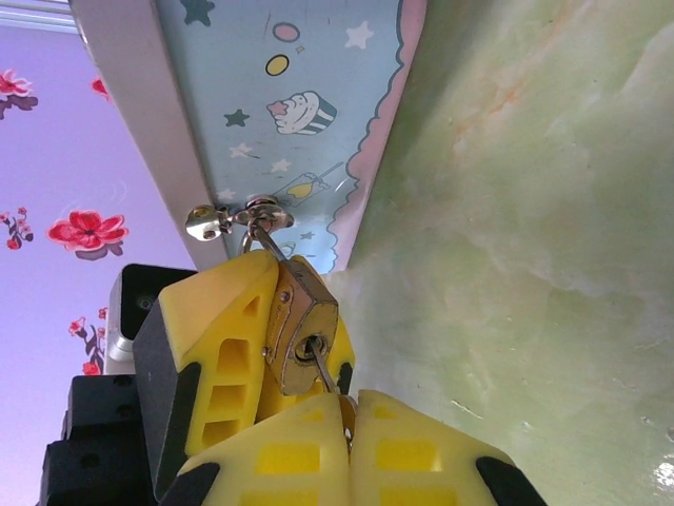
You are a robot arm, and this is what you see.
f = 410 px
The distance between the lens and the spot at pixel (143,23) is 8.3 cm.
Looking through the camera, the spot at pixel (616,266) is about 9.4 cm away.
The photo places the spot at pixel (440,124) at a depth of 14.9 cm.
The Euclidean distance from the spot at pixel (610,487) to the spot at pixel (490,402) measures 4.1 cm.
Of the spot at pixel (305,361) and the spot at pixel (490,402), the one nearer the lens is the spot at pixel (305,361).
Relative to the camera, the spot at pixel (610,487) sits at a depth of 10.0 cm.
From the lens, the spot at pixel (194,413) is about 11.0 cm away.
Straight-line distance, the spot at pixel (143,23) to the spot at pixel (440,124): 10.1 cm.
